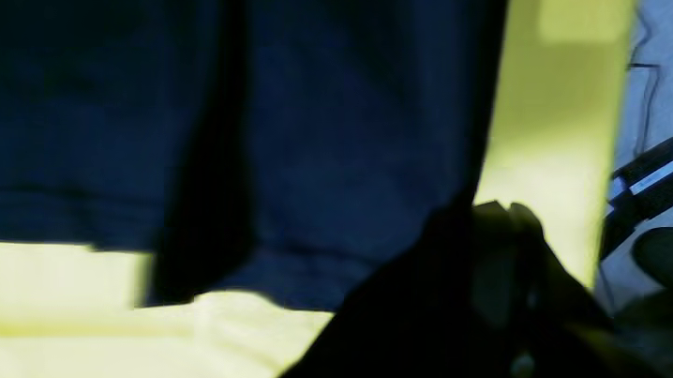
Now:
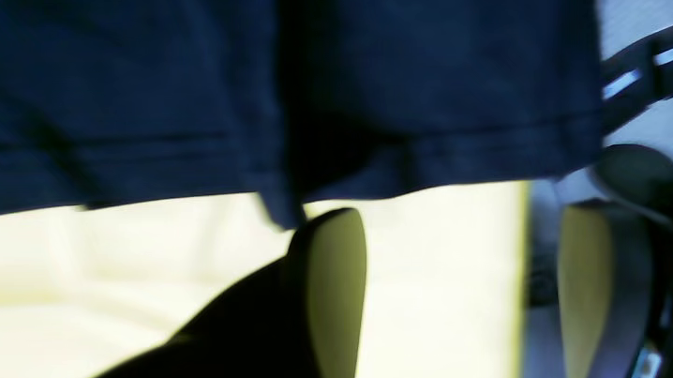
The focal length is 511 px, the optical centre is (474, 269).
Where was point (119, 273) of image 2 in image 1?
[245, 315]
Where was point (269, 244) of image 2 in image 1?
hidden
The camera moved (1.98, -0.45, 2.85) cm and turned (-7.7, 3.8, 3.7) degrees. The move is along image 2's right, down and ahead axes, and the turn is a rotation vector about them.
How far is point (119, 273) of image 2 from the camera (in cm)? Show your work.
In image 1: (245, 315)
Lens distortion: small
Without the rotation = (245, 315) rotated by (7.7, -3.8, -3.7) degrees = (206, 263)
Shift in x = 206 - 119 = 87 px
Pixels from centre = 206 - 474 = -268 px
Depth = (focal length * move right - pixels from centre * move ahead) / shift = (511 * 1.98 - (-268) * 2.85) / 87 = (1011.78 - (-763.8)) / 87 = 1775.58 / 87 = 20.4 cm
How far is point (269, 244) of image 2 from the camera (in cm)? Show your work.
In image 1: hidden, so can't triangulate
Estimated depth ~ 20.2 cm
